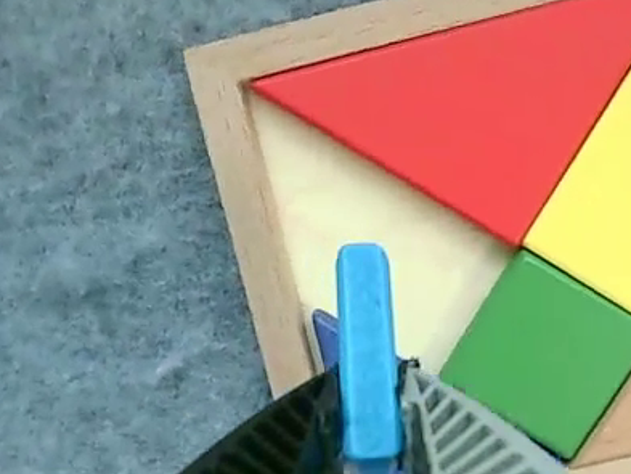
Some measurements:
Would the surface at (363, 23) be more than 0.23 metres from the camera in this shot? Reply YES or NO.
NO
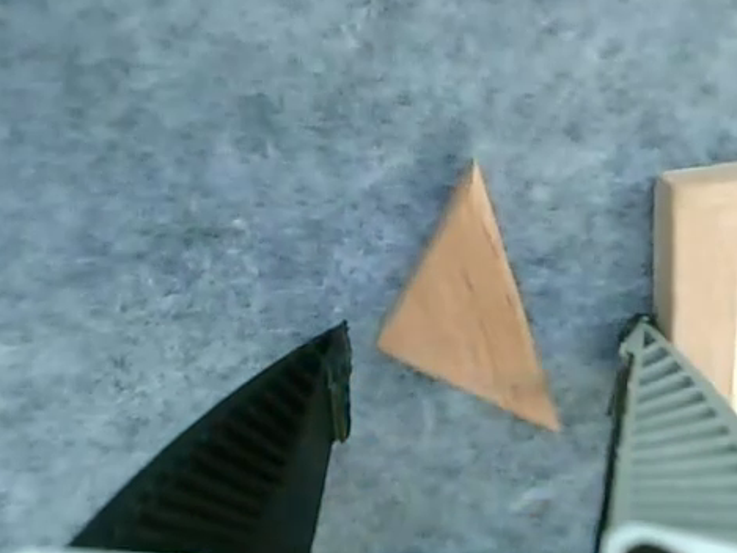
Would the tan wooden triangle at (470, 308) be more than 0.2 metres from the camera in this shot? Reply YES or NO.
NO
